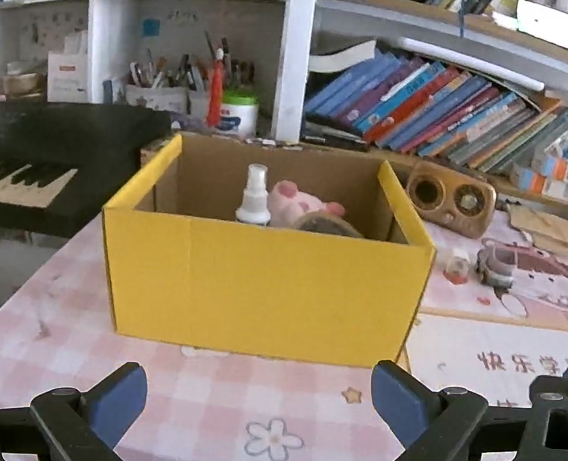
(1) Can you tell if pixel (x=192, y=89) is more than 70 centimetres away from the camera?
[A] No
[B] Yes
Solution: B
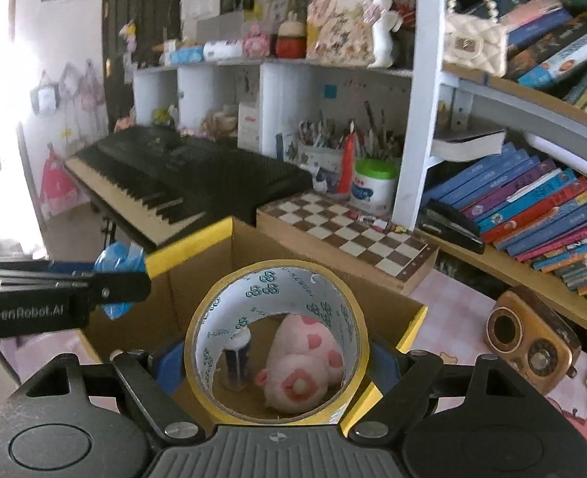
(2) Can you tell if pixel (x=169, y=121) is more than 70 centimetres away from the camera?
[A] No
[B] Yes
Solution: B
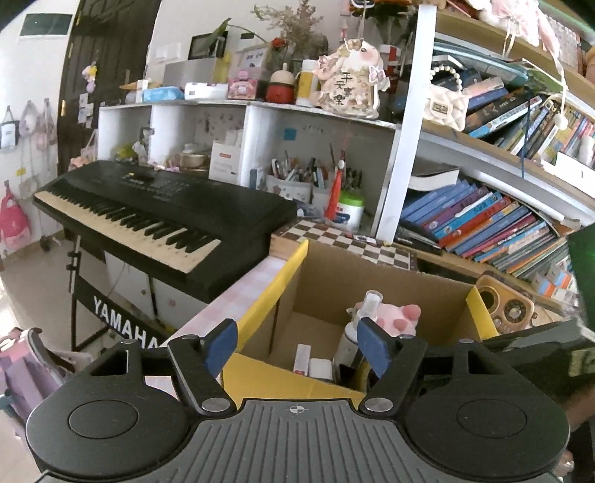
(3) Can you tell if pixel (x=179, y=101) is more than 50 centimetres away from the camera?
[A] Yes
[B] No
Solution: A
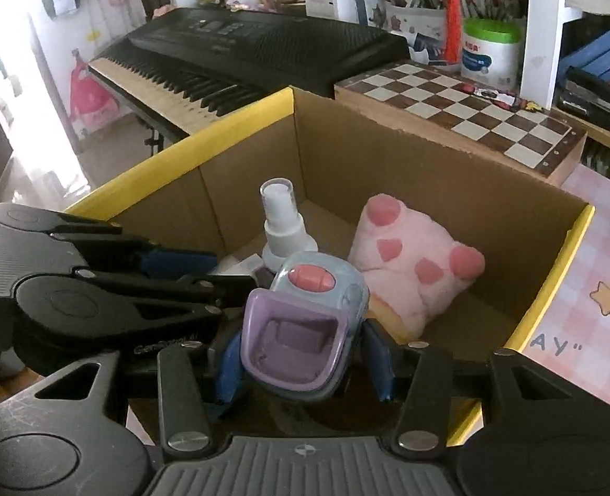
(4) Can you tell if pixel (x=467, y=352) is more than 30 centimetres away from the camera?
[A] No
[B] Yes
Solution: A
